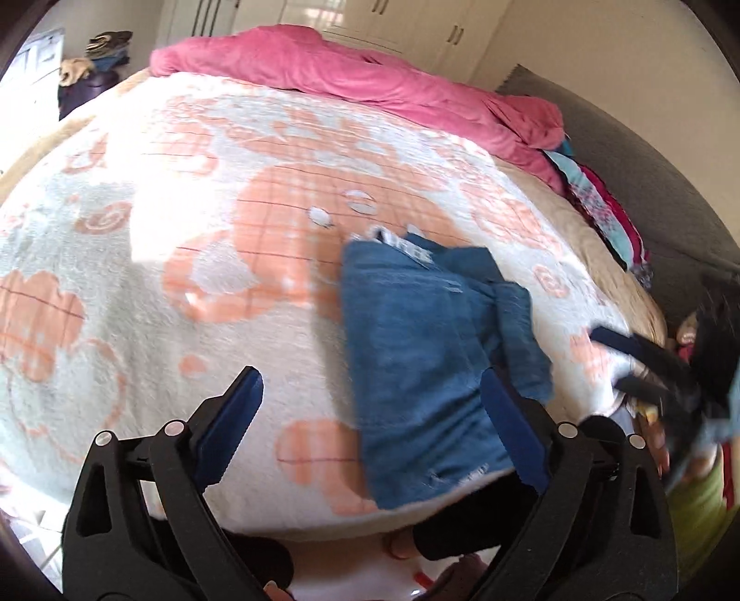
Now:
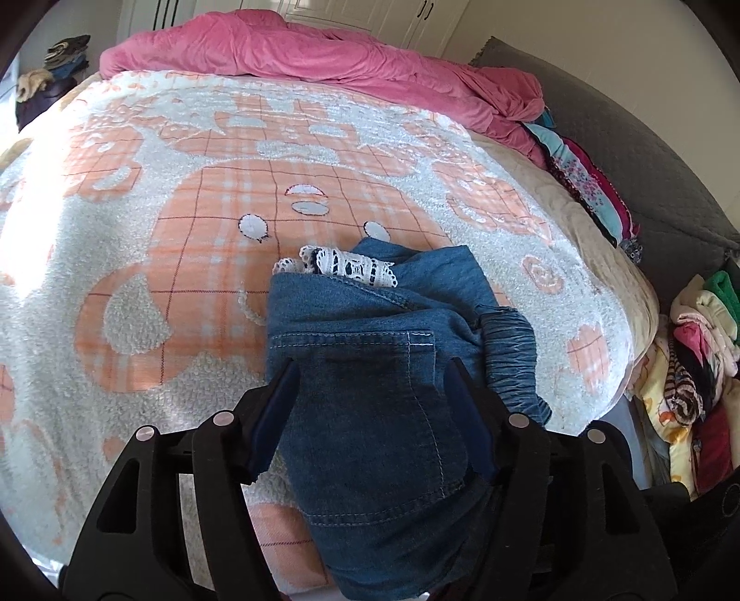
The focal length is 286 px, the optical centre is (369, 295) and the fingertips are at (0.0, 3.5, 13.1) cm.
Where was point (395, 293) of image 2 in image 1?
[435, 267]
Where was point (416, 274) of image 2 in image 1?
[446, 261]
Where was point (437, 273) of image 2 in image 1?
[463, 263]
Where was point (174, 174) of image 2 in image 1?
[247, 168]
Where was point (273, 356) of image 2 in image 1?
[351, 294]
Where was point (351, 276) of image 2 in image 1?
[405, 251]
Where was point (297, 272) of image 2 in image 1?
[368, 241]
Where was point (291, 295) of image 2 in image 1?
[363, 253]
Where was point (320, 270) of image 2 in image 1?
[385, 241]
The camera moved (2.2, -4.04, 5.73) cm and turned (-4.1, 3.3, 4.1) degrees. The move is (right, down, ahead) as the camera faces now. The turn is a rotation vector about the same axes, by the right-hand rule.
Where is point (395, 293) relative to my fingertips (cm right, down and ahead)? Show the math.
In image 1: (435, 267)
Lens distortion: small
Without the rotation = (435, 267) rotated by (4.1, -3.3, -4.1) degrees = (416, 243)
Shift in y = 243 - 293 = -50 px
Pixels from centre = 243 - 295 = -52 px
Depth = (focal length * move down - pixels from centre * move ahead) / shift = (286 * (-4.04) - (-52) * 5.73) / (-50) = (-1155.44 - (-297.96)) / (-50) = -857.48 / (-50) = 17.1 cm
Right of the camera = (x - centre x) * depth / focal length = (395 - 369) * 17.1 / 286 = 1.6 cm
Down from the camera = (y - centre y) * depth / focal length = (293 - 295) * 17.1 / 286 = -0.1 cm
Offset = (right, down, depth) - fingertips = (1.6, -0.1, 17.1) - (0.0, 3.5, 13.1) = (1.6, -3.6, 4.0) cm
Between the fingers? no
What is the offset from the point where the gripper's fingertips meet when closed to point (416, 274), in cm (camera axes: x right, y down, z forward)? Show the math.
In image 1: (446, 261)
Lens distortion: small
Without the rotation = (446, 261) rotated by (4.1, -3.3, -4.1) degrees = (426, 236)
Shift in y = 236 - 274 = -38 px
Pixels from centre = 236 - 295 = -59 px
Depth = (focal length * move down - pixels from centre * move ahead) / shift = (286 * (-4.04) - (-59) * 5.73) / (-38) = (-1155.44 - (-338.07)) / (-38) = -817.37 / (-38) = 21.5 cm
Right of the camera = (x - centre x) * depth / focal length = (416 - 369) * 21.5 / 286 = 3.5 cm
Down from the camera = (y - centre y) * depth / focal length = (274 - 295) * 21.5 / 286 = -1.6 cm
Offset = (right, down, depth) - fingertips = (3.5, -1.6, 21.5) - (0.0, 3.5, 13.1) = (3.5, -5.1, 8.4) cm
Between the fingers? no
